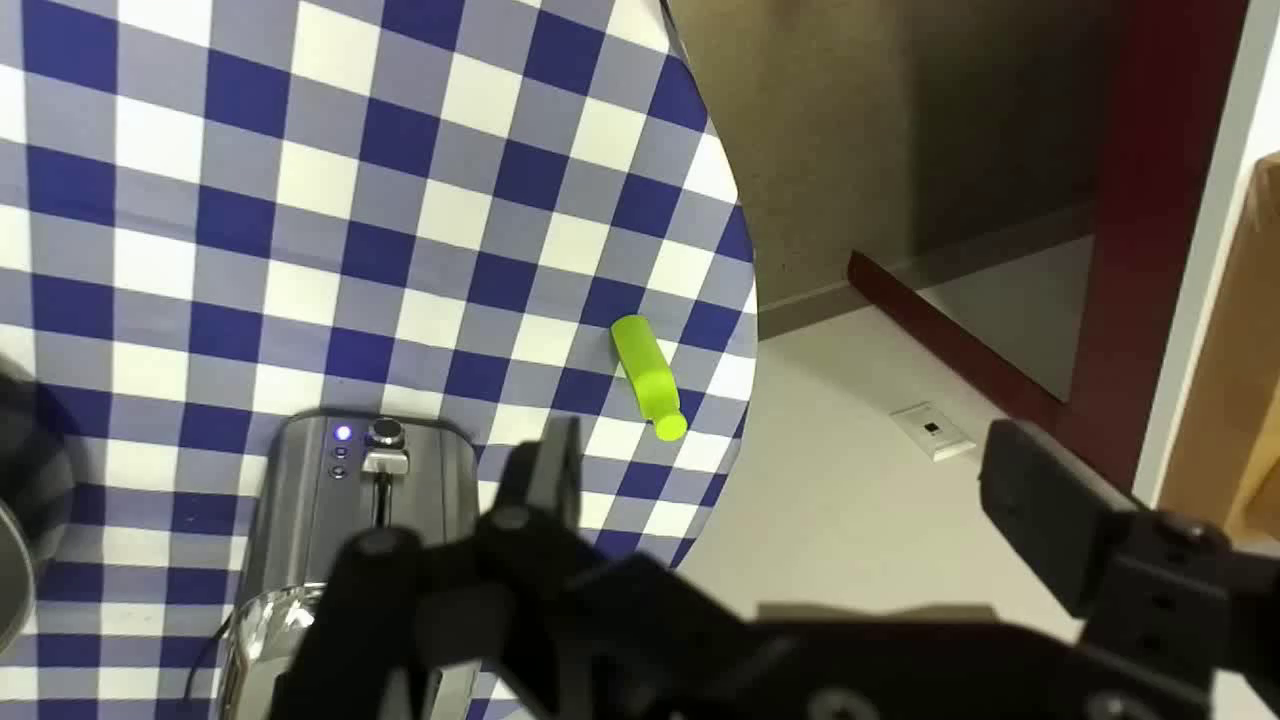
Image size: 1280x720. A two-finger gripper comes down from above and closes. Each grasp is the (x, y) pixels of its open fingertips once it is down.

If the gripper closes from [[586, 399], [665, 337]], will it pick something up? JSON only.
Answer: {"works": false, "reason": "misses"}

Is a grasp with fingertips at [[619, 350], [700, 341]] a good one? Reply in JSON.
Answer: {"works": false, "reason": "misses"}

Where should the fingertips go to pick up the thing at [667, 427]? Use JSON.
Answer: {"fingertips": [[614, 416], [699, 390]]}

